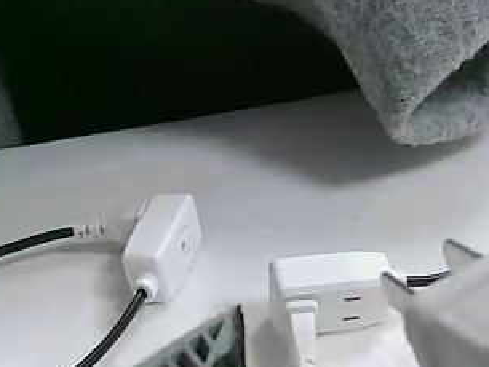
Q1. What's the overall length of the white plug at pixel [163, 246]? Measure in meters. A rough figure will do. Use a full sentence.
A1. End to end, the white plug at pixel [163, 246] spans about 0.04 m.

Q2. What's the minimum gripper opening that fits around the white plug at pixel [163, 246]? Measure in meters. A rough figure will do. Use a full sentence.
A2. The width of the white plug at pixel [163, 246] is 0.03 m.

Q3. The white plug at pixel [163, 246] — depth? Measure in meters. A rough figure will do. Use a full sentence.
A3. In camera coordinates, the white plug at pixel [163, 246] has a depth of 0.27 m.

